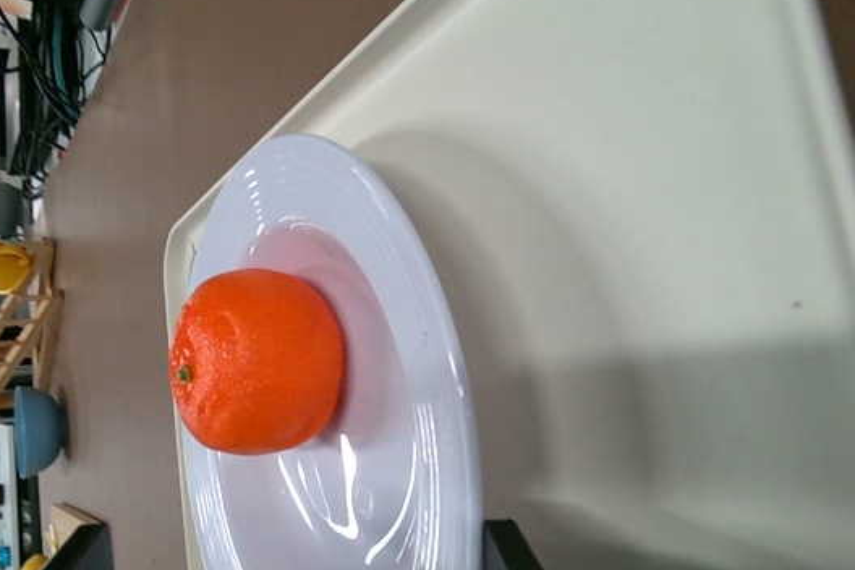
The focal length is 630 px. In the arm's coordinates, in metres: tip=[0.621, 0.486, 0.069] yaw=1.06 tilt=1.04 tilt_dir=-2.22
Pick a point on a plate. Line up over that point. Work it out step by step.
Plate: at (342, 538)
Spot straight below the gripper: (478, 490)
Gap right in the image ≈ -0.067 m
Gap up in the image ≈ -0.035 m
Image right, in the arm's axes = (cos(yaw), sin(yaw)) = (cos(1.06), sin(1.06)) = (0.489, 0.872)
Image up, in the arm's axes = (-sin(yaw), cos(yaw)) = (-0.872, 0.489)
Move = gap right · image right + gap up · image up = -0.067 · (0.489, 0.872) + (-0.035) · (-0.872, 0.489) = (-0.002, -0.076) m
New position = tip + move = (0.621, 0.486) + (-0.002, -0.076) = (0.619, 0.410) m
Distance to move = √((-0.002)² + (-0.076)²) = 0.076 m
Lined up before the move (within 0.02 m)? 0.076 ≥ 0.02, so no
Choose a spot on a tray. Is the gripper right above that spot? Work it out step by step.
Tray: at (598, 114)
Spot straight below the gripper: (478, 490)
Gap right in the image ≈ 0.046 m
Gap up in the image ≈ 0.106 m
Image right, in the arm's axes = (cos(yaw), sin(yaw)) = (cos(1.06), sin(1.06)) = (0.489, 0.872)
Image up, in the arm's axes = (-sin(yaw), cos(yaw)) = (-0.872, 0.489)
Move = gap right · image right + gap up · image up = 0.046 · (0.489, 0.872) + 0.106 · (-0.872, 0.489) = (-0.070, 0.092) m
New position = tip + move = (0.621, 0.486) + (-0.070, 0.092) = (0.551, 0.578) m
Distance to move = √((-0.070)² + 0.092²) = 0.116 m
Lined up (within 0.02 m)? 0.116 ≥ 0.02, so no
